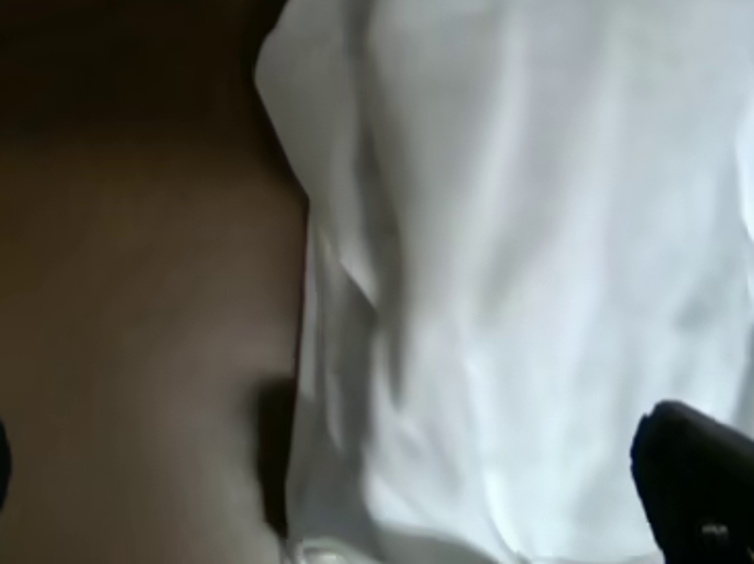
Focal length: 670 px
The gap from the gripper tips to the fabric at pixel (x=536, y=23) is around 5.0in.
